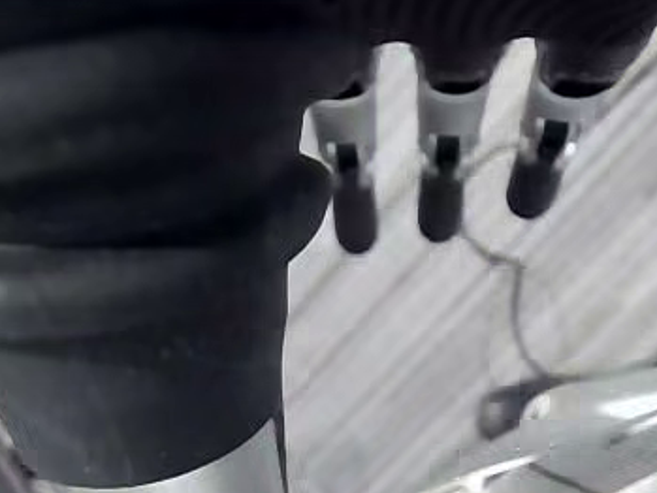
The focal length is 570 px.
the surface at (100, 396) to the surface at (324, 298) dist = 54.9 centimeters
the surface at (422, 477) to the surface at (616, 147) dist = 36.4 centimeters
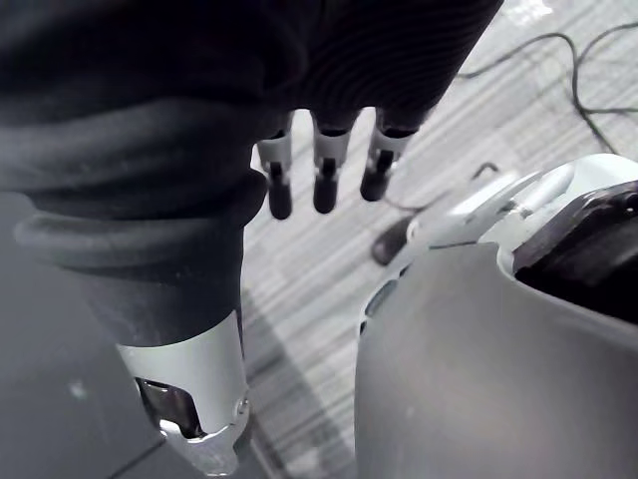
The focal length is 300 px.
the surface at (335, 226) to the surface at (612, 143) dist = 43.8 centimeters
the surface at (91, 92) to the surface at (343, 142) dist = 10.0 centimeters
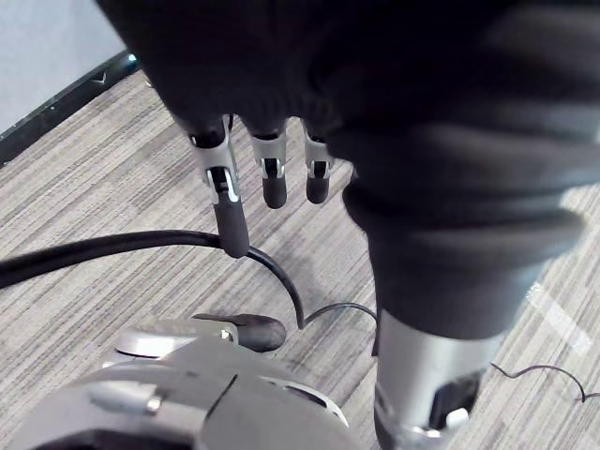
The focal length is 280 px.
the surface at (566, 428) to the surface at (582, 189) dist = 55.7 centimeters
the surface at (168, 103) to the surface at (29, 166) dist = 61.8 centimeters
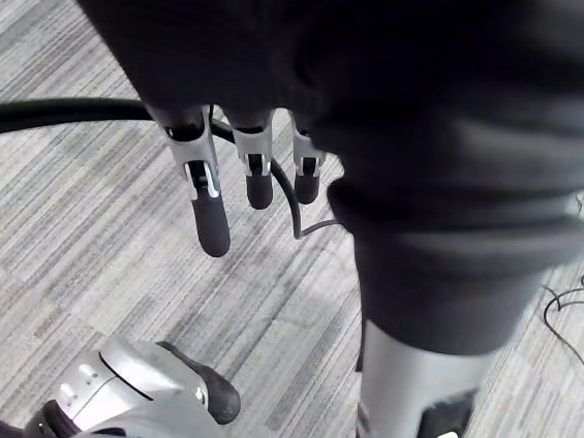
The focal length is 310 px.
the surface at (156, 207) to the surface at (67, 371) dist = 29.7 centimeters
the surface at (289, 276) to the surface at (419, 420) dist = 50.8 centimeters
